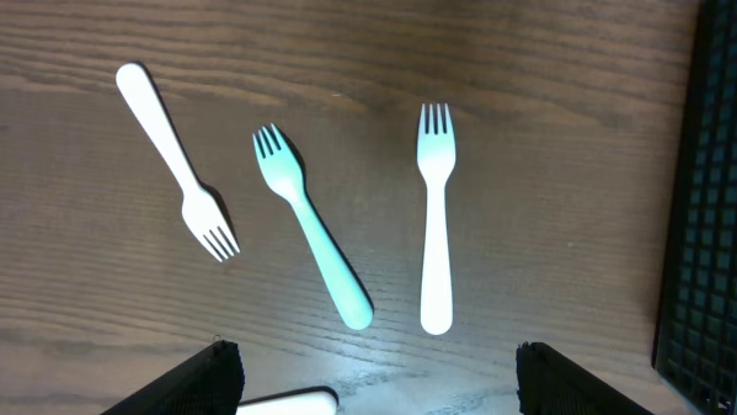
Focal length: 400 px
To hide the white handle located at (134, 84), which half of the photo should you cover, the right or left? left
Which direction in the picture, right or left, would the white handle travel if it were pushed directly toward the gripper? right
